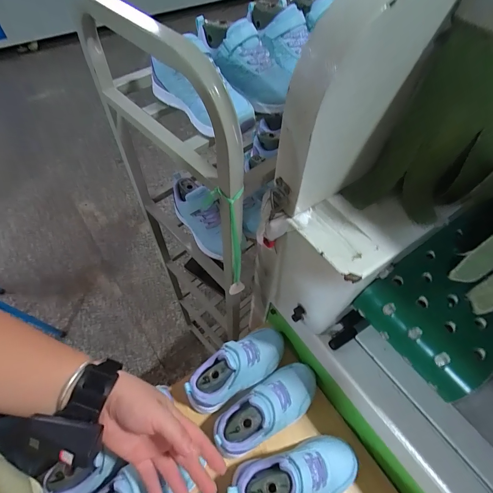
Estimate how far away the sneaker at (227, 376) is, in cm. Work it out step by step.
Edge pixels: (188, 400), (282, 336)
Actual size across the view ≈ 18.3 cm
Size in pixels = sqrt((282 - 188)^2 + (400 - 336)^2) = 114 px
Focal length ≈ 300 px
Depth = focal length * actual size / size in pixels = 300 * 18.3 / 114 = 48.2 cm
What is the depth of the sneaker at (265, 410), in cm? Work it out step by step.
Edge pixels: (217, 447), (314, 374)
Actual size across the view ≈ 18.6 cm
Size in pixels = sqrt((314 - 217)^2 + (447 - 374)^2) = 121 px
Depth = focal length * actual size / size in pixels = 300 * 18.6 / 121 = 46.1 cm
